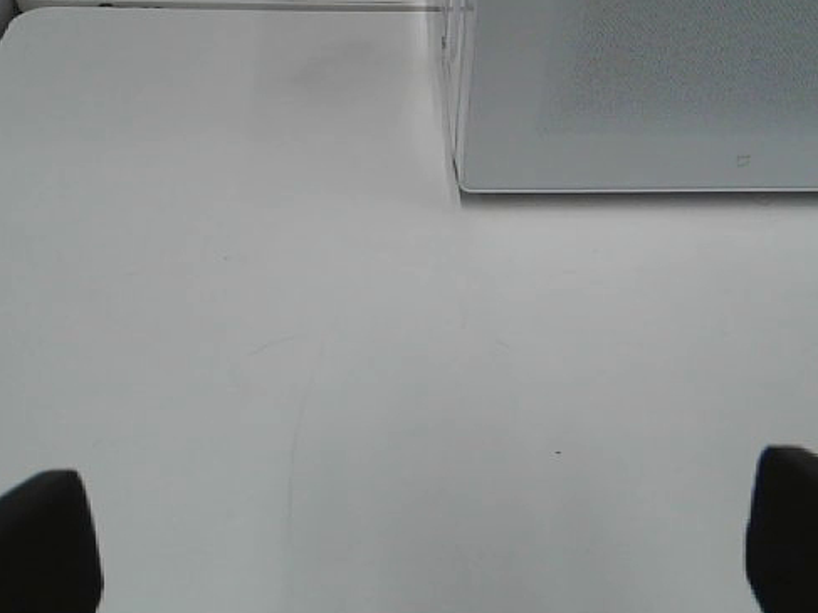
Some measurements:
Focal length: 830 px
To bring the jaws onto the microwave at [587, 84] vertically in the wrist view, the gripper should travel 4.3 centimetres up.
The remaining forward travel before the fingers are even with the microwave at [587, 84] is 39.5 centimetres.
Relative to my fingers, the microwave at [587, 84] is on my right.
